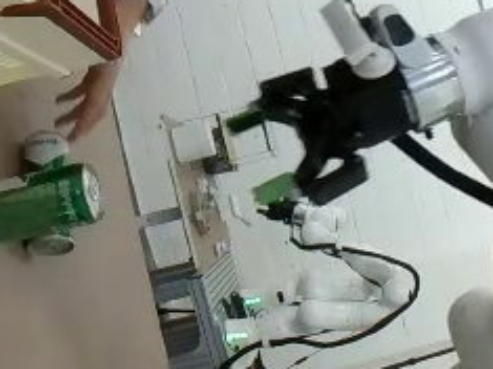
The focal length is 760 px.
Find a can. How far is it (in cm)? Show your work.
Pixel: (51, 200)
Edge pixels: (14, 179), (29, 238)
Span in pixels = √((29 - 14)² + (238 - 179)²) = 61 px
Real span ≈ 4.9 cm
Distance from the camera = focal length · real span / span in pixels = 760 · 4.9 / 61 = 61.0 cm
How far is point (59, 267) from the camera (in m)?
0.834
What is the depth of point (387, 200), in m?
4.248
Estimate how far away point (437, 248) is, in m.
4.200
